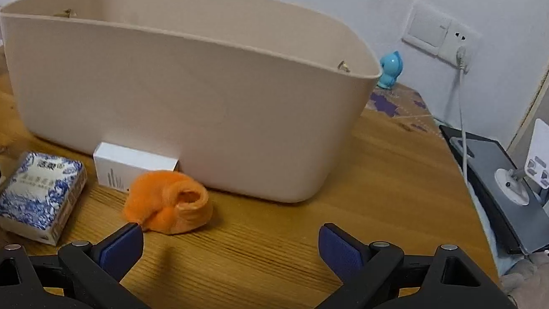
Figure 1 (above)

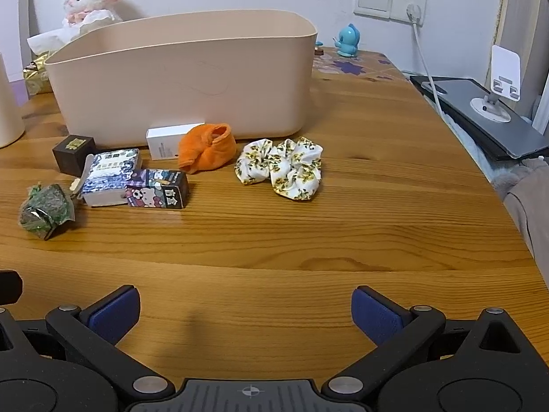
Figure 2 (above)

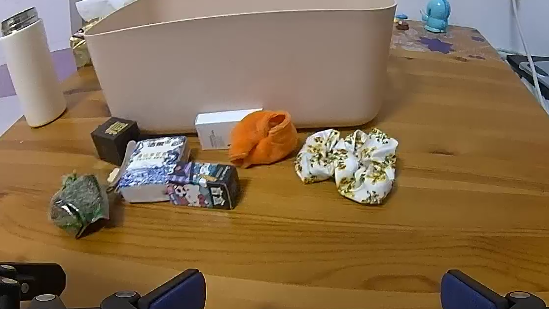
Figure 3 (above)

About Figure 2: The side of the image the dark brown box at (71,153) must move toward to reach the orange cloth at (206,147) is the right.
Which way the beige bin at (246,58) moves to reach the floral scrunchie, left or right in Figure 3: right.
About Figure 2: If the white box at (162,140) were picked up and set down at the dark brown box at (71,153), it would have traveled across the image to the left.
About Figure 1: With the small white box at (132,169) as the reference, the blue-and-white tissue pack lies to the left in the picture.
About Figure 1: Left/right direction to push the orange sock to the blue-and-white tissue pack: left.
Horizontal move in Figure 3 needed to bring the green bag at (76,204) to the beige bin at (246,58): right.
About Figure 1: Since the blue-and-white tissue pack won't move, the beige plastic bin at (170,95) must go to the left in the image to meet it.
